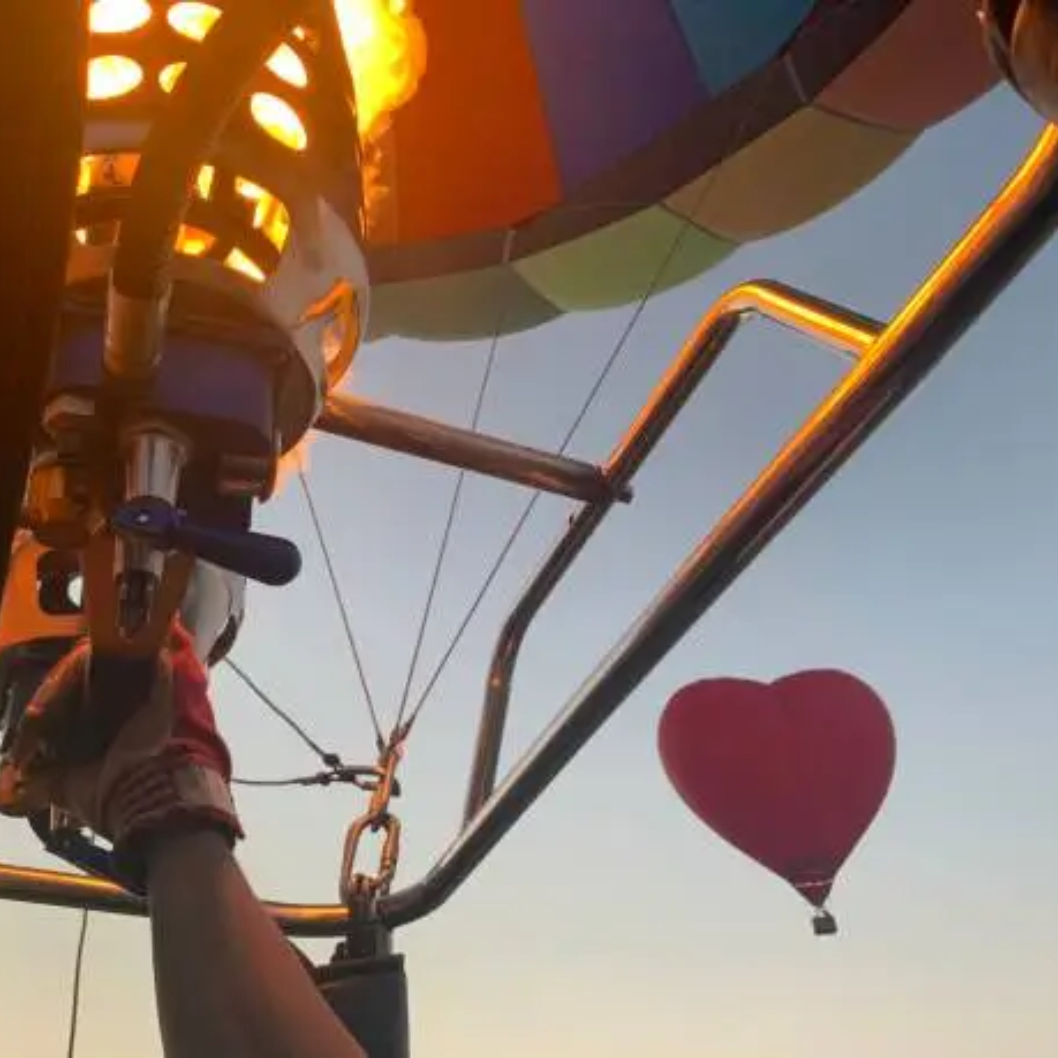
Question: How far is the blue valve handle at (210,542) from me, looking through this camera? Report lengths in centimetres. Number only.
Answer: 115.5

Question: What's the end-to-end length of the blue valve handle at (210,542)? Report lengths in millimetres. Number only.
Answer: 107

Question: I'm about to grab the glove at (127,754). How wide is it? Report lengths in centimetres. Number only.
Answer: 13.2

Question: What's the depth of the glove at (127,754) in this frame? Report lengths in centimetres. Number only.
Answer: 126.2

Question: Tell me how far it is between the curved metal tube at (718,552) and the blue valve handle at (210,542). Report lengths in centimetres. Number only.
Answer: 46.0

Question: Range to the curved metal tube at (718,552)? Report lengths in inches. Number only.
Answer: 58.8

